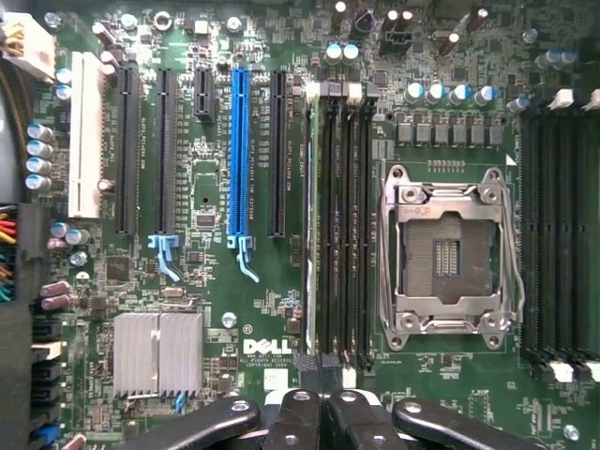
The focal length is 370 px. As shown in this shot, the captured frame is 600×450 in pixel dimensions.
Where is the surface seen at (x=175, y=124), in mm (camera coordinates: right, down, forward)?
(-69, -58, 204)

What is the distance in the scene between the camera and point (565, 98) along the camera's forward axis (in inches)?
7.67

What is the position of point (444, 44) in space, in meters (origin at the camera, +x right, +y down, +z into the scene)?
(0.082, -0.104, 0.206)

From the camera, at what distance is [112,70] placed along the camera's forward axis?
0.635ft

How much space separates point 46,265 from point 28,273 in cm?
1.4

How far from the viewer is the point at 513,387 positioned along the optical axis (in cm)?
21.0

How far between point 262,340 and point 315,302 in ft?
0.122

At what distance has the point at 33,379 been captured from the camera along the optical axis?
0.192m

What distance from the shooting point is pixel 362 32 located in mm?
207

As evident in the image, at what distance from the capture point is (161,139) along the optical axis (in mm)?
198

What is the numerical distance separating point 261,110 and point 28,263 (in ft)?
0.474

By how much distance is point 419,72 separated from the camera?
211mm

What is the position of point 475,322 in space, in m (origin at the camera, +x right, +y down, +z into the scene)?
(0.098, 0.052, 0.205)

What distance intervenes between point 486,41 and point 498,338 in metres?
0.172

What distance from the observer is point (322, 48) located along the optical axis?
209mm

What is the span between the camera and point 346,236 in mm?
205

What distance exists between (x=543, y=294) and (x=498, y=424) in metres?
0.078

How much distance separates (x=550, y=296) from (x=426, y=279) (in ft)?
0.240
